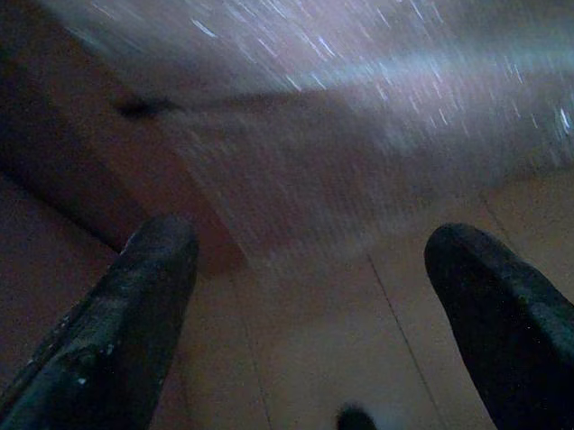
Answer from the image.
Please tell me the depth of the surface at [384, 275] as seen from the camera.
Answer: ~72.7 centimeters.
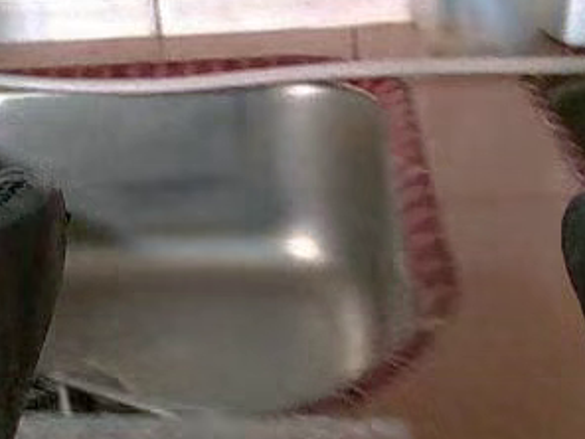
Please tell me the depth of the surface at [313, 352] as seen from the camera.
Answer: ~50.0 centimeters.
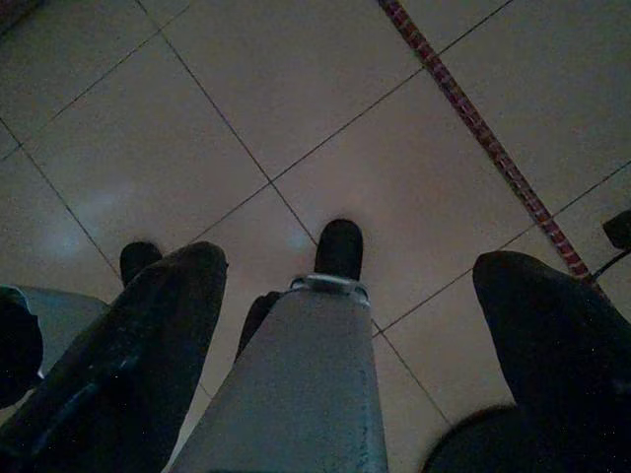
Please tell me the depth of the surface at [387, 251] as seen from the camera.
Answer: ~63.7 centimeters.
